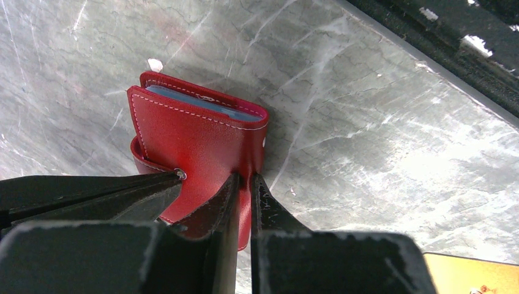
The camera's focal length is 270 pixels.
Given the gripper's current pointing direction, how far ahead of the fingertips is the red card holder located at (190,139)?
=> Roughly 9 millimeters.
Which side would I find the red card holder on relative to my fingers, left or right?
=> From what I can see, left.
